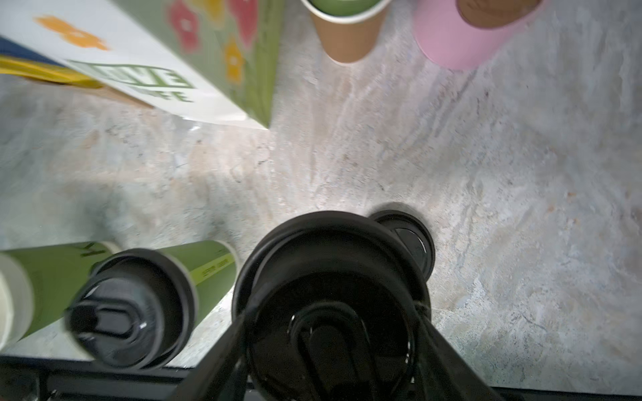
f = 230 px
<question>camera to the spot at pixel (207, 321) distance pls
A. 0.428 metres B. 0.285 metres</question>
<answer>B</answer>
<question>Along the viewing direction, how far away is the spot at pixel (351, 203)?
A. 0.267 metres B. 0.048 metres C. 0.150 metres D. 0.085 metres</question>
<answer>A</answer>
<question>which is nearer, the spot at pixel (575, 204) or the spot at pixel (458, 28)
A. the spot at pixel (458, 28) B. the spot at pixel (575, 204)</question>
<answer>A</answer>
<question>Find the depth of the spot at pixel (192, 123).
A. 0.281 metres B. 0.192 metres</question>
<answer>A</answer>
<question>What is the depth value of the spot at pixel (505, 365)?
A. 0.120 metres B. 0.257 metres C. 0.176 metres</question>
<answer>B</answer>
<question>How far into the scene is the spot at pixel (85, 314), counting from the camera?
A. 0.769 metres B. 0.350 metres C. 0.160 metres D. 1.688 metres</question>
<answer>C</answer>
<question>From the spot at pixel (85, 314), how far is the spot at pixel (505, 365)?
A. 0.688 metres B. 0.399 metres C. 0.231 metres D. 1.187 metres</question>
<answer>B</answer>
